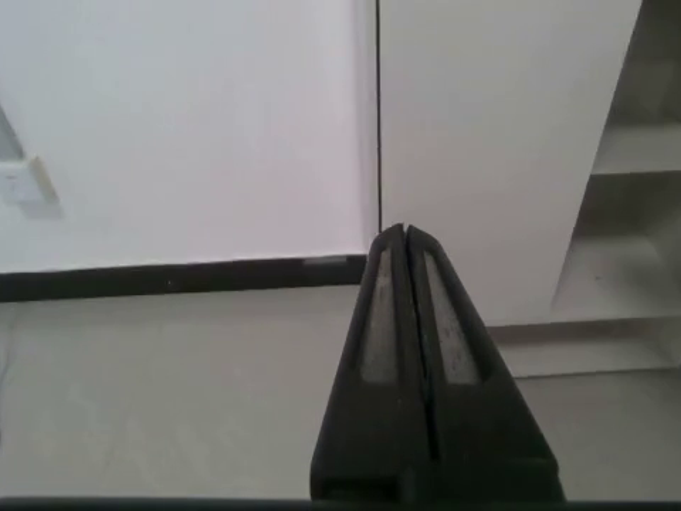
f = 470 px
Query: how far apart point <466, 115> and point <298, 83>
Answer in centimetres.
Result: 26.1 cm
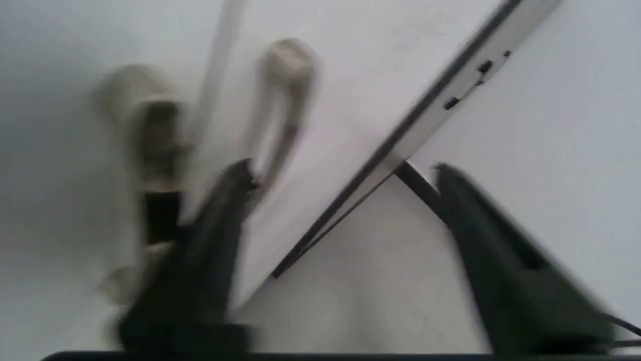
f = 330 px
Query: how far apart point <523, 89> and point <587, 157>
Answer in centimetres.
Result: 24.8 cm
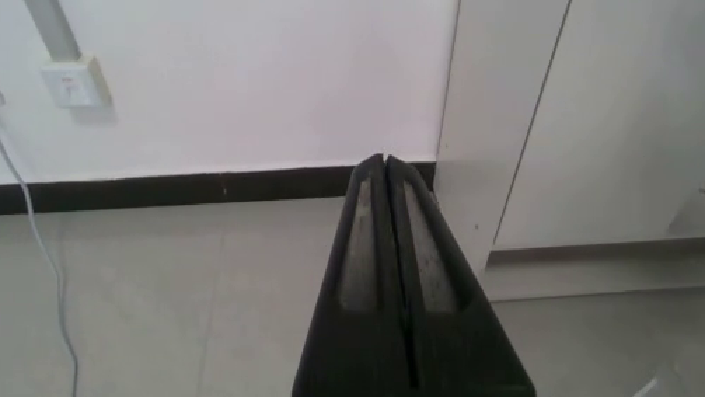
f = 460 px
Query: how far apart point <646, 333> and point <522, 288>
Answer in centimetres.
Result: 16.0 cm
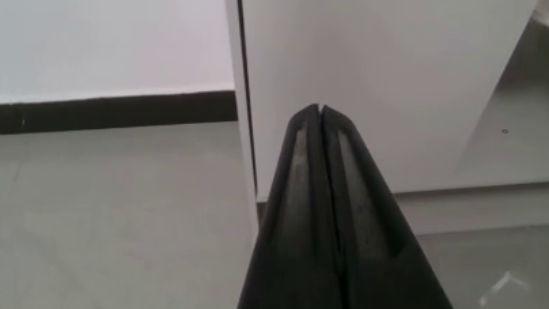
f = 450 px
Query: how far apart point <522, 12> and point <324, 41>
Answer in centimetres.
Result: 13.1 cm
